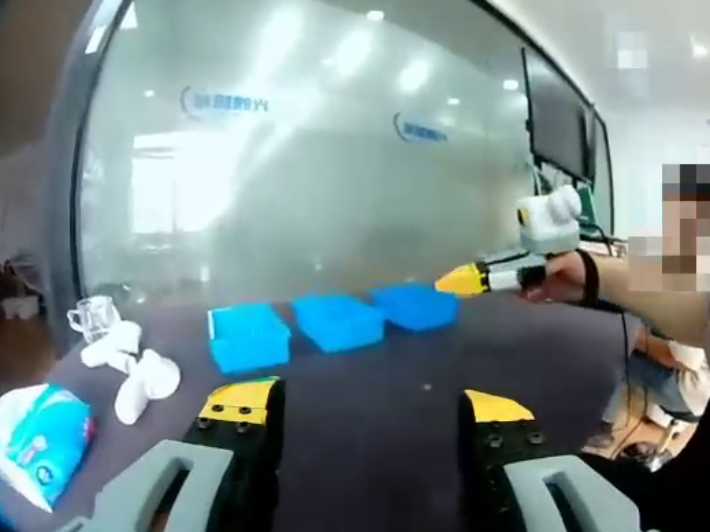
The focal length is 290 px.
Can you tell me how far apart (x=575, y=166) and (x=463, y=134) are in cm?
47.2

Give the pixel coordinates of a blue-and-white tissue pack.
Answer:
[41, 438]

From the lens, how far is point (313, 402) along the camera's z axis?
12.25 inches

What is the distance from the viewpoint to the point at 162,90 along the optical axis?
0.508 m

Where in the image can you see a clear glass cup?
[95,315]

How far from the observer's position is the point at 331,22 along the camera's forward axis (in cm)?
68.1

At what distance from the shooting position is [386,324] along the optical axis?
0.574 meters

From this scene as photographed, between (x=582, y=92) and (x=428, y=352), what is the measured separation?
3.093m

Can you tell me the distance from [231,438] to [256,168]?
0.707 metres

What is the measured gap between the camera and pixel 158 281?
59.1 centimetres

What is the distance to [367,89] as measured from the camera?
785 mm

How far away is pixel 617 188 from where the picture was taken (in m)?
2.354

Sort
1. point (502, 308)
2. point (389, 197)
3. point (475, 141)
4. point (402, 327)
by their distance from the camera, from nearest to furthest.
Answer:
point (402, 327), point (502, 308), point (389, 197), point (475, 141)

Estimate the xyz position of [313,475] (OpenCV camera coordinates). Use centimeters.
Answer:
(-3.8, 17.6, 19.7)

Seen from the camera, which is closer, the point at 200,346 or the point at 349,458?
the point at 349,458

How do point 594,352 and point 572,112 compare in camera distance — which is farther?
point 572,112

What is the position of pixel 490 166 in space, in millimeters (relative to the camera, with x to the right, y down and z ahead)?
(583, -436, 1111)

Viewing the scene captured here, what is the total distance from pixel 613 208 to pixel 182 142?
4.047m

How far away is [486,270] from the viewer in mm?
312
